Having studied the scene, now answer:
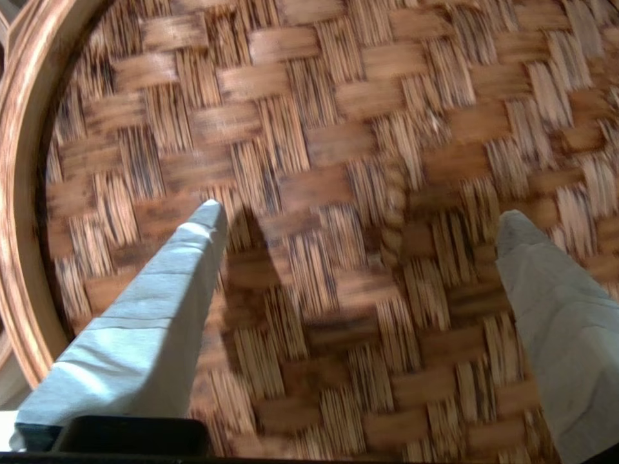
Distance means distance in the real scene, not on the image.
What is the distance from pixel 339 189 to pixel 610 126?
0.110 meters

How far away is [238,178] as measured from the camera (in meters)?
0.150

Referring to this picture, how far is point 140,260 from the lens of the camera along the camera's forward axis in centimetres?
15.3

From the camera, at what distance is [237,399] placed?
0.153 metres

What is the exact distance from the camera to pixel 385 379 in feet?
0.497

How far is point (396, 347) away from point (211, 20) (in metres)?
0.136

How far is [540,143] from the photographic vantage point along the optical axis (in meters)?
0.154

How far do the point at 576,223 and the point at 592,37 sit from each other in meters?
0.074

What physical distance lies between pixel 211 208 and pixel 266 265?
30mm

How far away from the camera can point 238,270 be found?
15.0 centimetres

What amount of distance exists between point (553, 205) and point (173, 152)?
0.141 m

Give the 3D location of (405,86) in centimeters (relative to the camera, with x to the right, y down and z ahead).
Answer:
(3.5, -5.2, 15.1)

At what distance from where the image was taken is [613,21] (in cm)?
16.2

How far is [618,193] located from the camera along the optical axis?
0.158 metres

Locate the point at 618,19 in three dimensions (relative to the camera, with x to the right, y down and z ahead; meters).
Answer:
(0.124, -0.085, 0.163)

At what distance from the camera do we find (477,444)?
15.6 cm

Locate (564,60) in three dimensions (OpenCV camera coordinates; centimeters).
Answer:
(9.8, -6.6, 15.7)

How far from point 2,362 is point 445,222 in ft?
0.641
